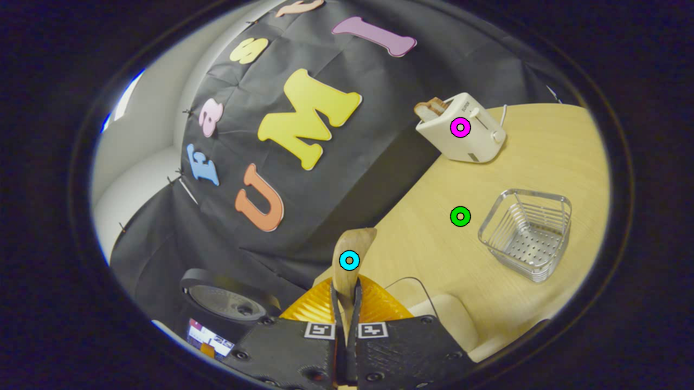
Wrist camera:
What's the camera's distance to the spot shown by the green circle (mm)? 346mm.
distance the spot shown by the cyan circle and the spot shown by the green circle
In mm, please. 347mm.
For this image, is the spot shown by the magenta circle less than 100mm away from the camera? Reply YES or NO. NO.
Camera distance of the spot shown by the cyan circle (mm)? 117mm.
